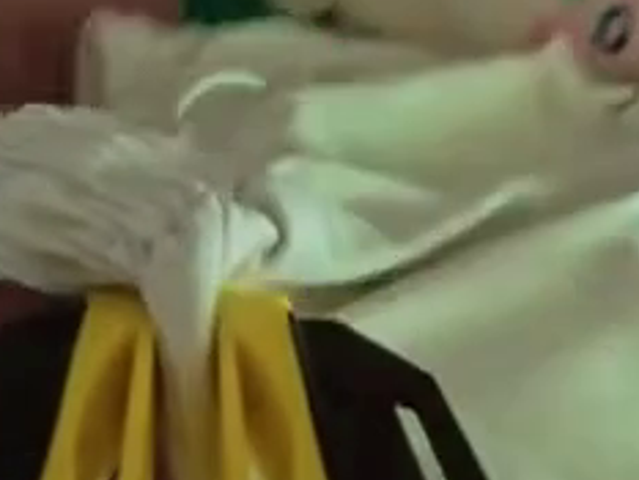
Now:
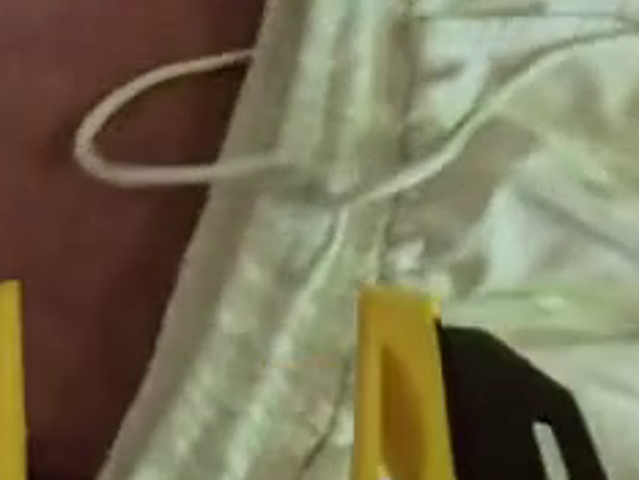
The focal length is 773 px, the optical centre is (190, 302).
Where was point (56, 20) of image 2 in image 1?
out of view
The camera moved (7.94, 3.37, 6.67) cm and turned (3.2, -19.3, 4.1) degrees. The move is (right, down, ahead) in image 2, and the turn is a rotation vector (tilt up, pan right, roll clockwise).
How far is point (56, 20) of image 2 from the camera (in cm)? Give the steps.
Match in image 1: out of view, so can't triangulate
Estimated depth ≈ 35.6 cm
